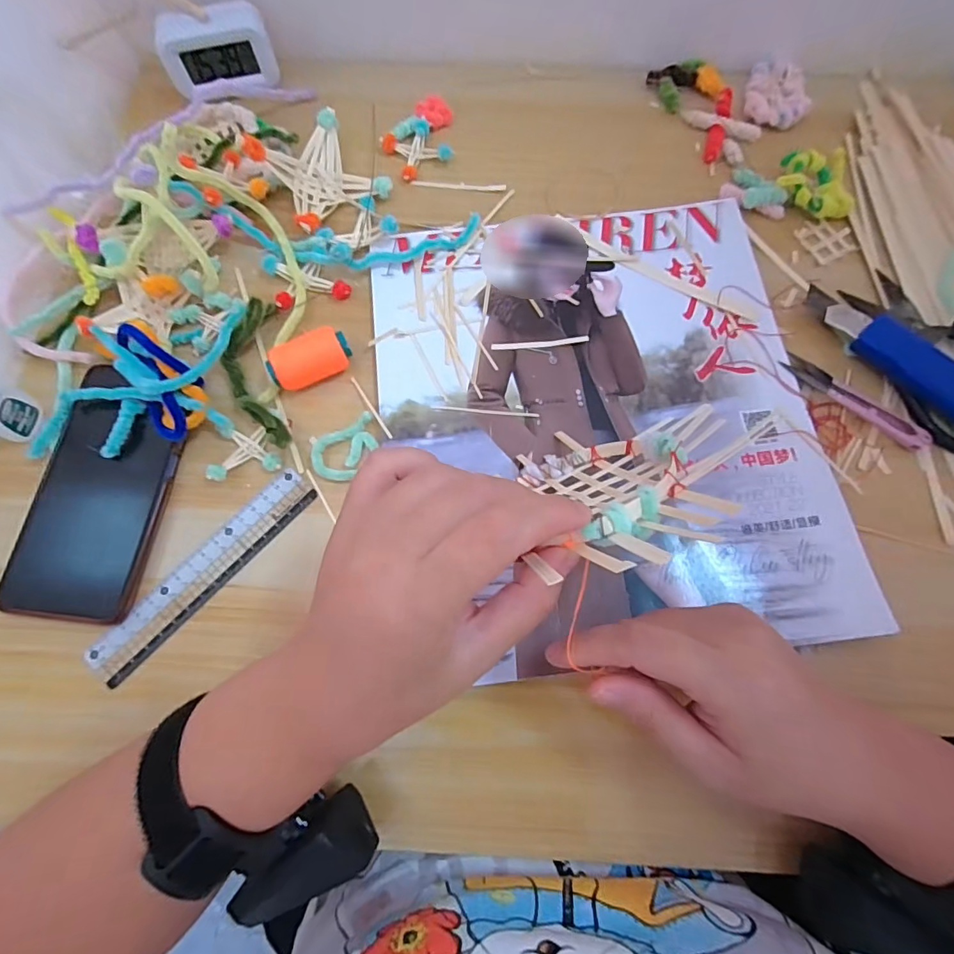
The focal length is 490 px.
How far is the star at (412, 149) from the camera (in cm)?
40.3
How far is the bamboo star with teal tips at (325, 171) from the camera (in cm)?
37.4
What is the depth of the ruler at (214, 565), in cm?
30.3
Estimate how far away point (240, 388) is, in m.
0.317
